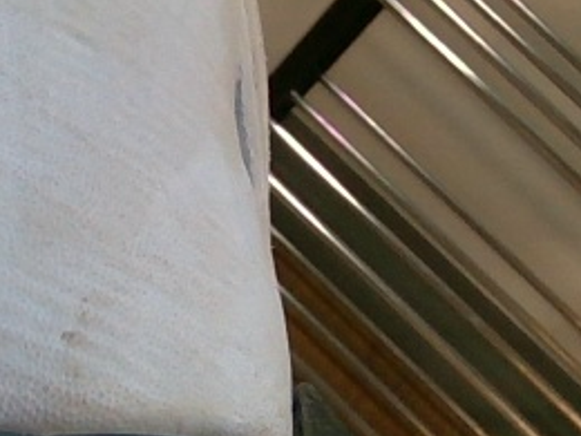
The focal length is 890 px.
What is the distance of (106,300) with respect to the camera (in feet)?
0.233

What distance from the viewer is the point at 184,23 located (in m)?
0.088

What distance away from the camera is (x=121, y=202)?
0.244 feet

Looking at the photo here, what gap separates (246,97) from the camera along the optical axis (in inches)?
3.81

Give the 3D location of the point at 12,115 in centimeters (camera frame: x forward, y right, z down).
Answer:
(7.0, -2.3, -0.8)

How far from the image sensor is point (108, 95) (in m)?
0.077

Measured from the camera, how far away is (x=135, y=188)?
76mm

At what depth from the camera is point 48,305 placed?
2.65 inches

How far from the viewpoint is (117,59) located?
7.9 cm

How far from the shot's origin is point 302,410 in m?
0.084
